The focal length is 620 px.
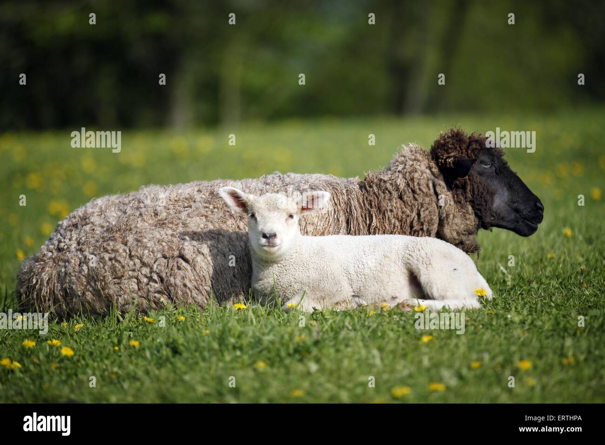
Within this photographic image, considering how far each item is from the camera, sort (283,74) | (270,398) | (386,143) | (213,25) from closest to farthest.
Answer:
(270,398), (386,143), (213,25), (283,74)

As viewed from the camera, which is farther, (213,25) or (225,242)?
(213,25)

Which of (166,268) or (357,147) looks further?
(357,147)

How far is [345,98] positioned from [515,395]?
40129 mm

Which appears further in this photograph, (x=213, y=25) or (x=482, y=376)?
(x=213, y=25)

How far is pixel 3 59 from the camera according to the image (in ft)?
82.7

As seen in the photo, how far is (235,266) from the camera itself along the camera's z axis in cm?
593

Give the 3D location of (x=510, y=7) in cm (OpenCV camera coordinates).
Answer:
(1086, -1125, 3250)

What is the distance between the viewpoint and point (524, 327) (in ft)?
16.0

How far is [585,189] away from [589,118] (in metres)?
8.19

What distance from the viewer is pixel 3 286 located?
821cm

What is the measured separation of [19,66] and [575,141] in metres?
23.9

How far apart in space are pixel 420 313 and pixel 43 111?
106ft

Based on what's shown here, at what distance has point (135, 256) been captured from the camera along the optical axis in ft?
19.2

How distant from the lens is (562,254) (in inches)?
285

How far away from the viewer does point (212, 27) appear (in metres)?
27.7

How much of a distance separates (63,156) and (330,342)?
46.3 feet

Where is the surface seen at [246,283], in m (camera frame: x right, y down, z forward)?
(-0.53, 0.59, 5.97)

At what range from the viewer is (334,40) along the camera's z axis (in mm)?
35000

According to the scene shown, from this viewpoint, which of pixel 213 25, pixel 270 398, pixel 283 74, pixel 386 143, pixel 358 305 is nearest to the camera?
pixel 270 398

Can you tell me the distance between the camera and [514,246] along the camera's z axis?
26.3 ft

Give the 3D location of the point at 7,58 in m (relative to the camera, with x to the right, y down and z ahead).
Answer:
(-12.06, -6.69, 25.44)

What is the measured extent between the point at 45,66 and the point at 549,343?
104 ft
